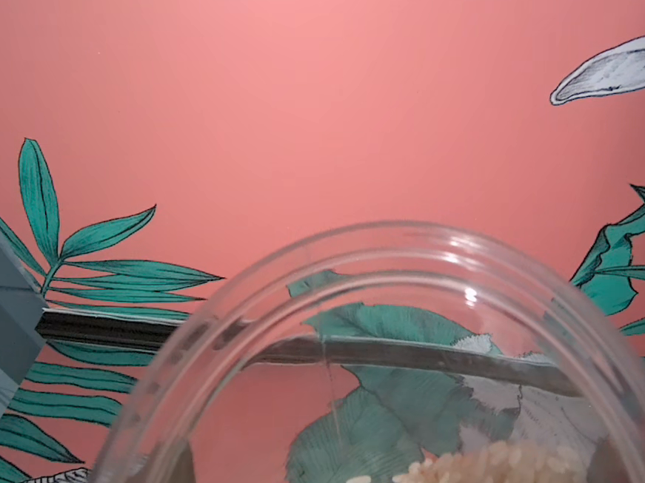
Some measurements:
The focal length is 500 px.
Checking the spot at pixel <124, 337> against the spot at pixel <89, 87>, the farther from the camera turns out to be the spot at pixel <124, 337>.
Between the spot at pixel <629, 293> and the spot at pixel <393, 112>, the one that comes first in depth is the spot at pixel <393, 112>.
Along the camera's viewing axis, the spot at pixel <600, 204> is 47.7 cm out.
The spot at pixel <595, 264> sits 54.3 cm from the camera.
